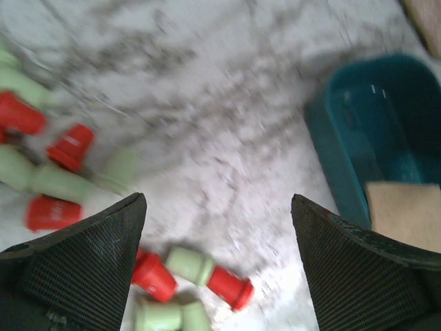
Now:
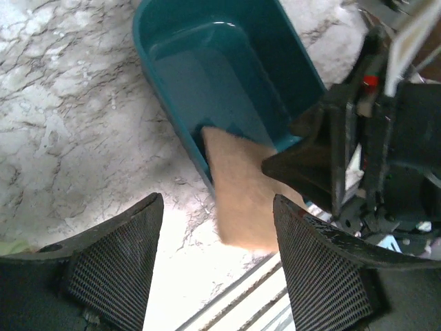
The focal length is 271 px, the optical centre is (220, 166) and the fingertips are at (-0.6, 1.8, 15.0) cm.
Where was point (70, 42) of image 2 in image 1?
[253, 98]
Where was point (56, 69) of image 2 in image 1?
[240, 118]
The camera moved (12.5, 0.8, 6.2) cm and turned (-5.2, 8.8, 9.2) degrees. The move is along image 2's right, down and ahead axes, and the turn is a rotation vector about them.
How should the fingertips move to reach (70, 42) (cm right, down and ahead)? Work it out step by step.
Match in image 1: (253, 98)
Lens distortion: small
Corrected for the turn = (253, 98) rotated by (5.2, -8.8, -9.2) degrees = (198, 70)
Shift in x = 198 - 70 = 128 px
Pixels from centre = 198 - 220 = -22 px
Depth = (focal length * move right - pixels from centre * move ahead) / shift = (271 * 12.5 - (-22) * 6.2) / 128 = (3387.5 - (-136.4)) / 128 = 3523.9 / 128 = 27.5 cm
Right of the camera ~ -15.4 cm
Down from the camera ~ -12.8 cm
Offset = (right, down, depth) - fingertips = (-15.4, -12.8, 27.5) - (-0.6, 1.8, 15.0) = (-14.8, -14.6, 12.5) cm
Is that point where the fingertips would close? no
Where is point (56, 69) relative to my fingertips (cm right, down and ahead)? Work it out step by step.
Match in image 1: (240, 118)
Lens distortion: small
Corrected for the turn = (240, 118) rotated by (5.2, -8.8, -9.2) degrees = (188, 93)
Shift in x = 188 - 56 = 132 px
Pixels from centre = 188 - 220 = -32 px
Depth = (focal length * move right - pixels from centre * move ahead) / shift = (271 * 12.5 - (-32) * 6.2) / 132 = (3387.5 - (-198.4)) / 132 = 3585.9 / 132 = 27.2 cm
Right of the camera ~ -16.7 cm
Down from the camera ~ -9.9 cm
Offset = (right, down, depth) - fingertips = (-16.7, -9.9, 27.2) - (-0.6, 1.8, 15.0) = (-16.1, -11.7, 12.2) cm
Is that point where the fingertips would close? no
